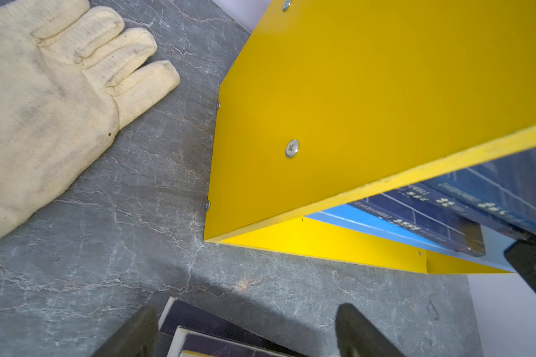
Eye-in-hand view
[request] Using the cream glove at [34, 87] as the anchor, say whether the dark book at [426, 219] is right or left of it in the image.
1: left
2: right
[reply] 2
[request] If someone slid the cream glove at [34, 87] over to the dark book at [426, 219], would it travel up or down in the frame?
1: down
2: up
[reply] 1
[request] Looking at this image, if the gripper moves 14 cm forward, will the fingertips stop short of the dark book at [426, 219]?
1: Yes
2: No
[reply] 2
